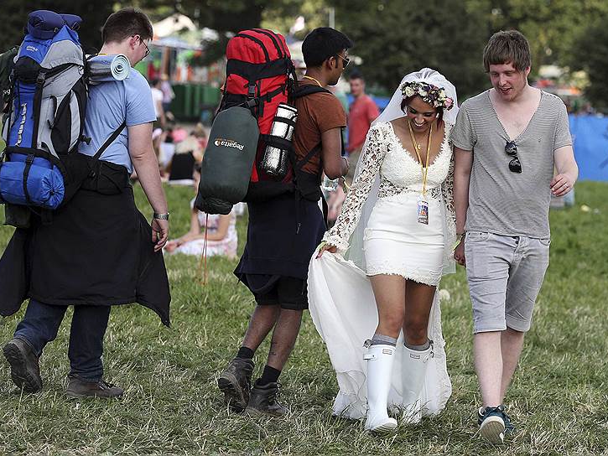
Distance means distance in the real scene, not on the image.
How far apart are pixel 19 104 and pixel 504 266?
2.56 metres

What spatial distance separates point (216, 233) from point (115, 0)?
4739 cm

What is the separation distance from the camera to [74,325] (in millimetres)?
10808

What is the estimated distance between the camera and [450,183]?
11.0 m

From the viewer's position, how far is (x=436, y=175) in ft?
35.0

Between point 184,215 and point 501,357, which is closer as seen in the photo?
point 501,357

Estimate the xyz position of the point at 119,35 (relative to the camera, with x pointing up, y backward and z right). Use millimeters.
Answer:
(996, -10690, -955)

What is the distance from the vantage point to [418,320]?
36.1 feet

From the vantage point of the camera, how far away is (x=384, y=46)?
62.3m

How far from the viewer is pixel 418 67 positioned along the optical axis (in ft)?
200

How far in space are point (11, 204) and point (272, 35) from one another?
1.56 m

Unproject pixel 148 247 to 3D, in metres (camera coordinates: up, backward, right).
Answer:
(-0.10, -10.96, -0.83)

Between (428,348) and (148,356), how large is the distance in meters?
2.44

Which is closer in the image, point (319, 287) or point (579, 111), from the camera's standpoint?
point (319, 287)

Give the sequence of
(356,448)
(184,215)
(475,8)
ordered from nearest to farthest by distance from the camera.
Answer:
(356,448) → (184,215) → (475,8)

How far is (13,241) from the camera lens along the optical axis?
420 inches

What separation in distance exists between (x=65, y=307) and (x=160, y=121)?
30.1 meters

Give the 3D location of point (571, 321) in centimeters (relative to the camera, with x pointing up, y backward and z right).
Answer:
(-79, -1748, 227)

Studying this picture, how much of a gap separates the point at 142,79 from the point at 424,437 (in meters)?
2.34

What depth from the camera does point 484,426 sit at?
32.8 ft

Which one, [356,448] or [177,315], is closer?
[356,448]

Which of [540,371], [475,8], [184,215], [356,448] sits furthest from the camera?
[475,8]

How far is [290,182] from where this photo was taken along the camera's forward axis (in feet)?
34.5
